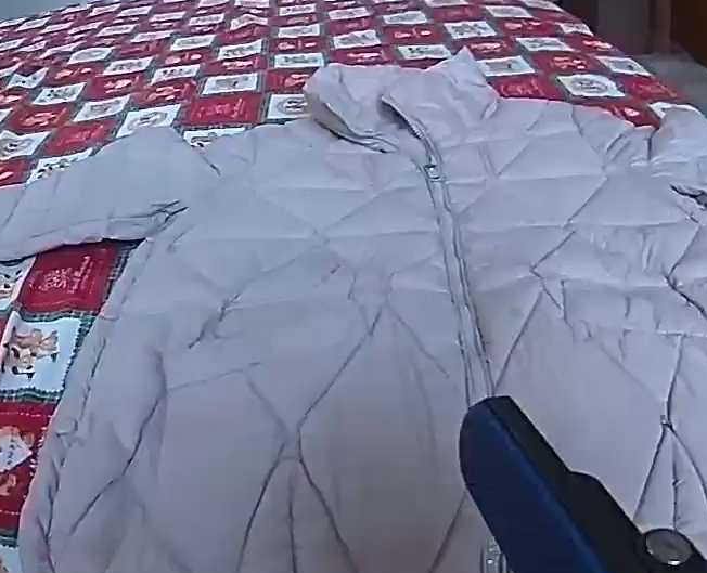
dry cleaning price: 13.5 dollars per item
Camera-to-pale lilac quilted jacket @ (390, 328) range?
456 millimeters or so.

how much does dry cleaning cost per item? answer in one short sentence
it costs 13.5 dollars per item.

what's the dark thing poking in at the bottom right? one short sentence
it looks like a blue and black finger of the gripper.

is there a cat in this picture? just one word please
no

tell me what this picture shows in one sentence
a pale quilted jacket with a zip is laid out on a red and white checked cover, with part of a blue and black gripper in front of it.

